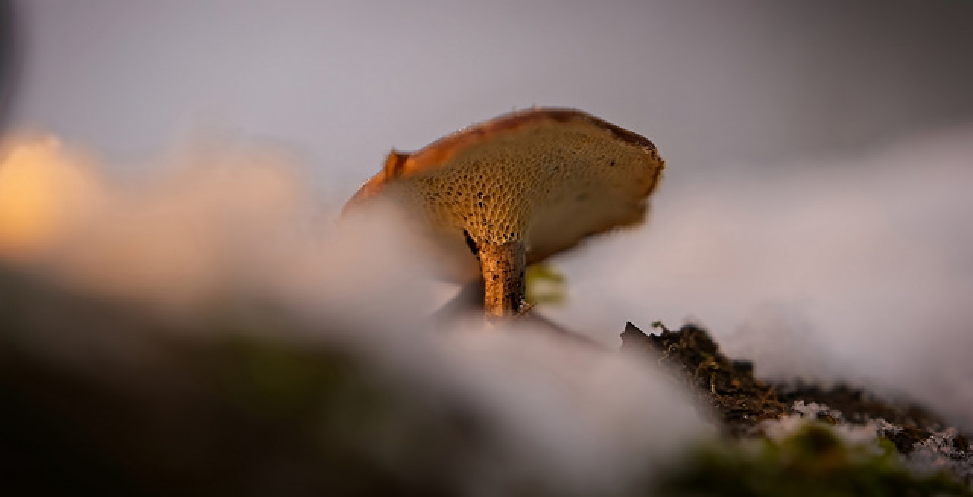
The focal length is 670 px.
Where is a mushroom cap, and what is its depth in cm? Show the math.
Position in the image: (525, 181)
Edge pixels: (345, 205), (662, 169)
Apparent size = √((662 − 345)² + (205 − 169)²) = 319 px
Real size ≈ 3.4 cm
Depth = focal length × real size ÷ apparent size = 670 × 3.4 ÷ 319 = 7.1 cm
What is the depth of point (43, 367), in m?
0.034
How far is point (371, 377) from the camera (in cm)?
3.9
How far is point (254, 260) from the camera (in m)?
0.041
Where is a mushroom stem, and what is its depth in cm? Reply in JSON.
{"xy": [502, 278], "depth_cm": 7.5}
